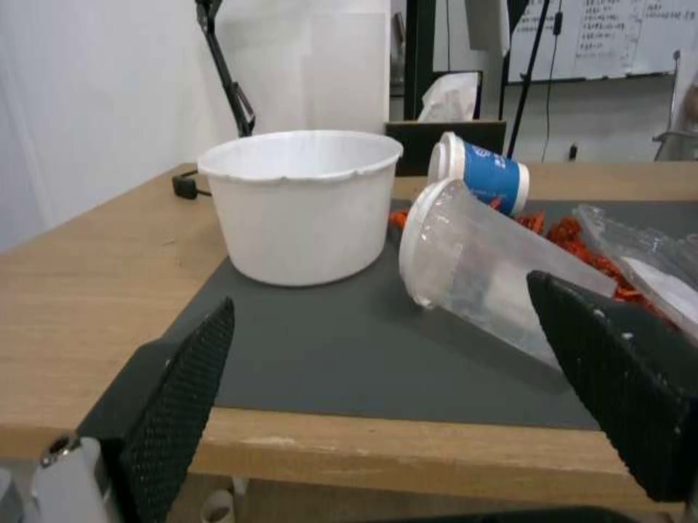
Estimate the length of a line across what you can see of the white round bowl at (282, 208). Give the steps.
Real size ≈ 17.8 cm
Edge pixels: (215, 208), (389, 208)
Size in the image = 389 - 215 = 174 px
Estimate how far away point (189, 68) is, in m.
0.788
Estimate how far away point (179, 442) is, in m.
0.083
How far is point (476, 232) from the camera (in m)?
0.262
